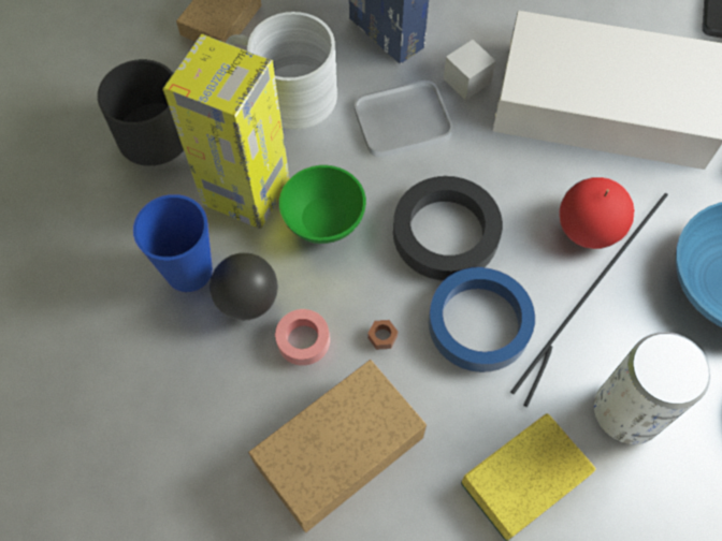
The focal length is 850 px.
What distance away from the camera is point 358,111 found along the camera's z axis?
0.94 m

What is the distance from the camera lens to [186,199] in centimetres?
79.7

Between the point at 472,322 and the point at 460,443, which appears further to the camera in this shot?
the point at 472,322

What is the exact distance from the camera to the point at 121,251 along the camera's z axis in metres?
0.88

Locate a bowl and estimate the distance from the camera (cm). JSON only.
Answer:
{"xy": [322, 203], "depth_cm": 89.9}

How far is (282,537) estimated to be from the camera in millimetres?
754

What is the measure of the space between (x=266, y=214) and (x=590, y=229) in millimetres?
327

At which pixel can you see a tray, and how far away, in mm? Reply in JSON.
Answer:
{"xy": [403, 118], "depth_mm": 947}

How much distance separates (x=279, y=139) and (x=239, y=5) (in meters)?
0.25

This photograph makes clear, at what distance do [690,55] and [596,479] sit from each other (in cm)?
46.2

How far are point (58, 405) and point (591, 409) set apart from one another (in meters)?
0.51

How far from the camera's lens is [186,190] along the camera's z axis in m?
0.91

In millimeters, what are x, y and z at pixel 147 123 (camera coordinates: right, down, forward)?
(-218, -150, 858)

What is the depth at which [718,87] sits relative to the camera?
0.90m

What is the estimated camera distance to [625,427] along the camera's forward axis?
2.475ft

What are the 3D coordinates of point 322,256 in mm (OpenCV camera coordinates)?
(-40, -15, 876)

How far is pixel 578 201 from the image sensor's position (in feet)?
2.74
